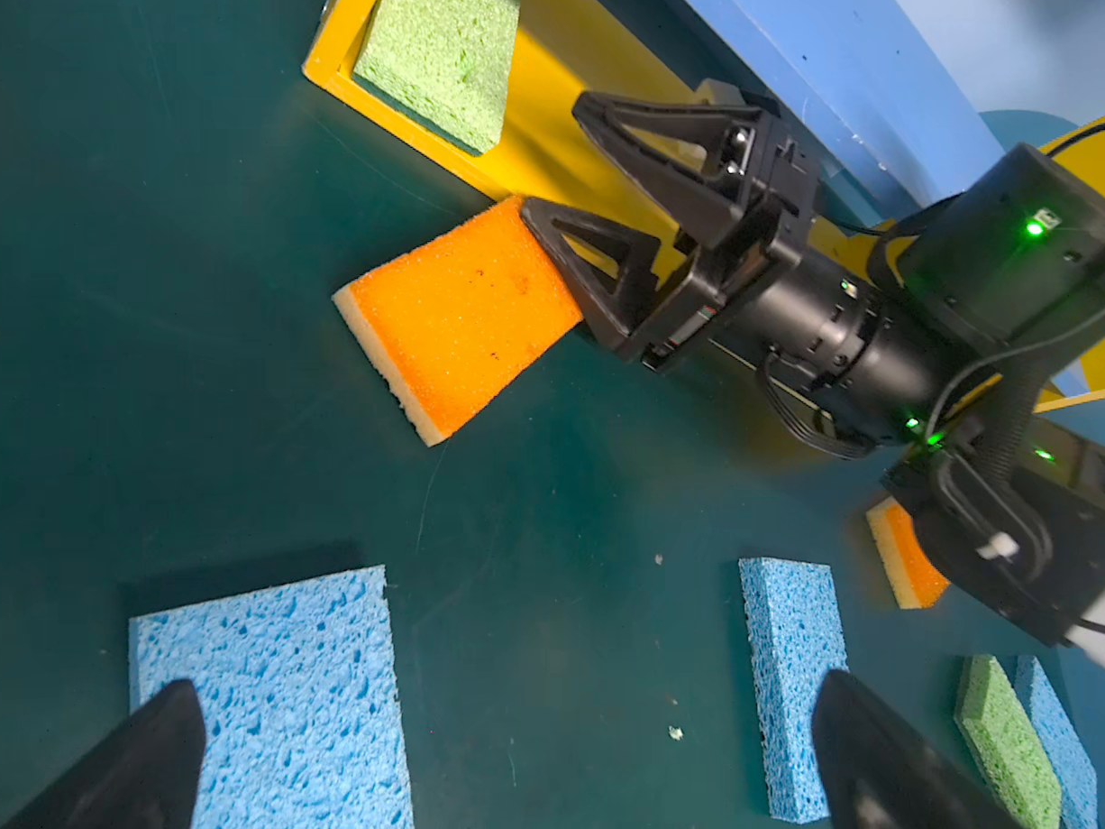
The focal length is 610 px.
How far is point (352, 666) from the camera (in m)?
0.19
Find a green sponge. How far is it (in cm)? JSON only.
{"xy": [440, 44], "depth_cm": 27.1}
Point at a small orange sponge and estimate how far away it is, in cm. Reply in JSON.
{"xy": [463, 308], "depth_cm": 25.3}
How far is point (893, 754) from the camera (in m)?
0.07
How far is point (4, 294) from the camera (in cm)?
17.9
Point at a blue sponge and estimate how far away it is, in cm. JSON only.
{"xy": [283, 653], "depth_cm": 18.4}
